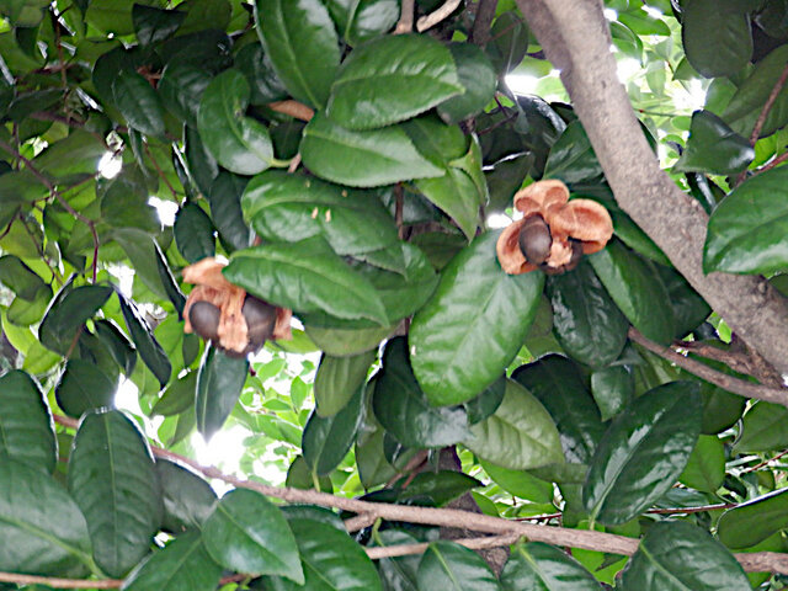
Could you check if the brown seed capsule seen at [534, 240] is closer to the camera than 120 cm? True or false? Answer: true
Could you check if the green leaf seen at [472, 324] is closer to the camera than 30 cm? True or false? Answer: false
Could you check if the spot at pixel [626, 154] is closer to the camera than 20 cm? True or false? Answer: false
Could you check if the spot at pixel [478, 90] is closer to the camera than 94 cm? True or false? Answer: true
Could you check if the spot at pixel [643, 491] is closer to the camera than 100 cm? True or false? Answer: true
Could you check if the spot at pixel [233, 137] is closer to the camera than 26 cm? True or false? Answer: false
